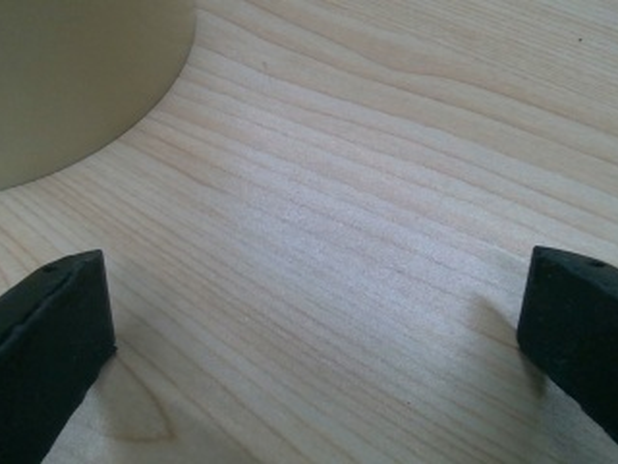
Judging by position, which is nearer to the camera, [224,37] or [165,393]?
[165,393]

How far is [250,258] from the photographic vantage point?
0.341 feet

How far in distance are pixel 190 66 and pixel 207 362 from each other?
93 mm

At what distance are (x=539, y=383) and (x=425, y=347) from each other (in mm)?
25

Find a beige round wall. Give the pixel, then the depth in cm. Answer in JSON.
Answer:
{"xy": [14, 87], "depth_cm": 8.8}

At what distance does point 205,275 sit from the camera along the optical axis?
0.10m

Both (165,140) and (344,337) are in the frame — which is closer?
(344,337)

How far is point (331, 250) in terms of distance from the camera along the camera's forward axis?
0.11 meters

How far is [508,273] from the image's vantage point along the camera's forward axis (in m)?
0.11

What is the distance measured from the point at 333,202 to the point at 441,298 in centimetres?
3.6

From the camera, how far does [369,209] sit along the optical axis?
0.369 feet

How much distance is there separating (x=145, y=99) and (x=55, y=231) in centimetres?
4.5

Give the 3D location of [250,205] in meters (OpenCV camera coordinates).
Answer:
(-0.016, -0.007, 0.111)

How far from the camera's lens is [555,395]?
0.10 m

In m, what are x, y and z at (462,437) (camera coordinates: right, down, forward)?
(0.032, 0.043, 0.089)

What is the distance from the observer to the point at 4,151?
0.322 ft

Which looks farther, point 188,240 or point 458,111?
point 458,111

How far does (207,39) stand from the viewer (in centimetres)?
13.8
